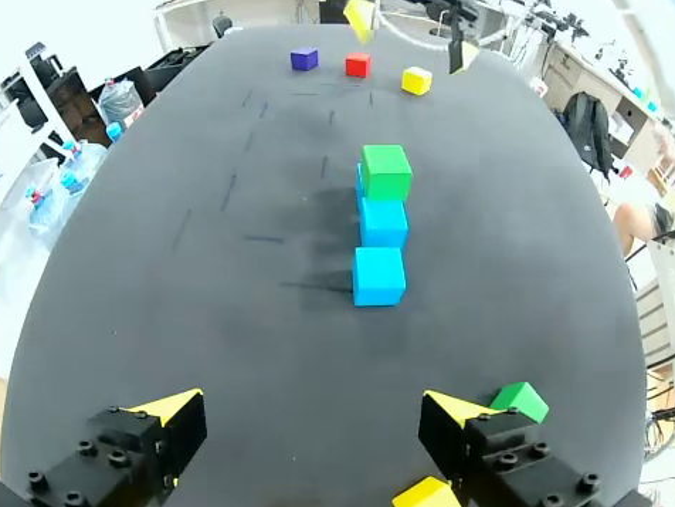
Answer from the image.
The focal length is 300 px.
The range from the camera to the purple cube at x=305, y=58 is 37.9 centimeters.
In this image, the depth of the point at x=289, y=344 is roughly 19.0 centimeters.
Seen from the camera, the point at x=358, y=138 lies at a depth of 30.4 centimeters.
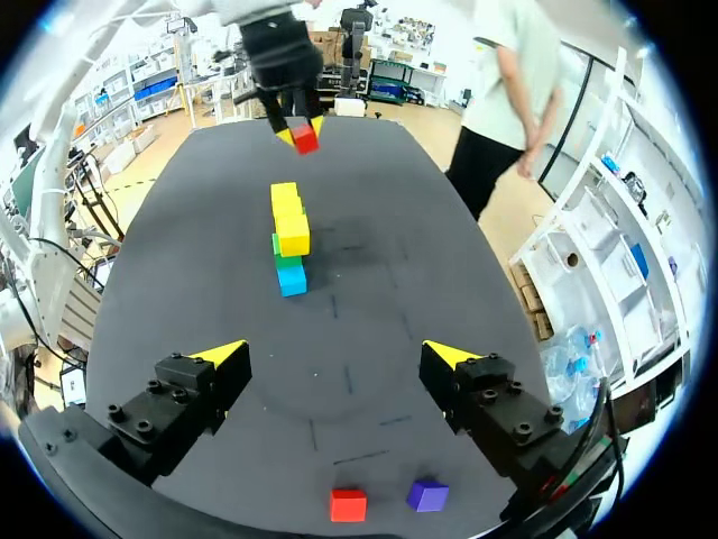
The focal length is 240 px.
The range from the camera to the point at x=350, y=97 is 205.1 centimeters.
In this image, the depth of the point at x=261, y=197 is roughly 38.7 centimeters.
Seen from the camera, the point at x=420, y=387 lies at a depth of 22.9 centimeters.
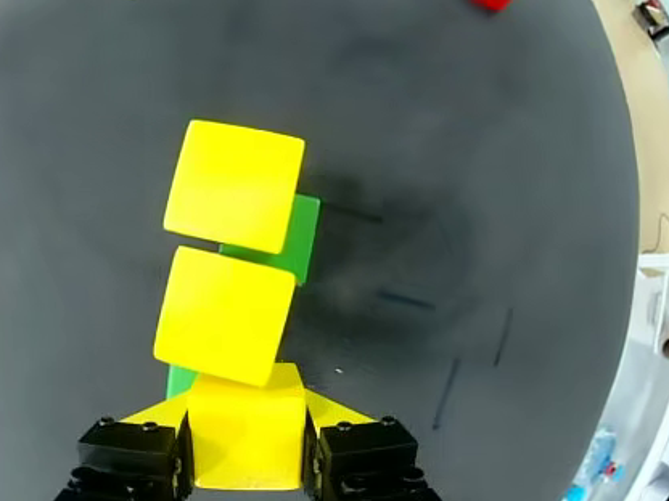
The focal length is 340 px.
The range from the camera to the green cube at x=303, y=241 is 10.0 centimeters.
In this image, the depth of the point at x=309, y=429 is roughly 8.2 centimeters.
Seen from the camera, the point at x=150, y=211 lies at a depth of 15.6 centimeters.
